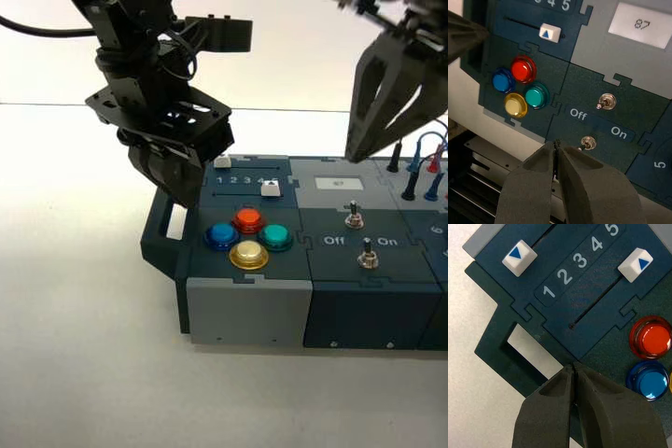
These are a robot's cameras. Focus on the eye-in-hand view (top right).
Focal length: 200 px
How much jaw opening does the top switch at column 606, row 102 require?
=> 1.7cm
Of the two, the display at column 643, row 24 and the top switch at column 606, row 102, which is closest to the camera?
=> The display
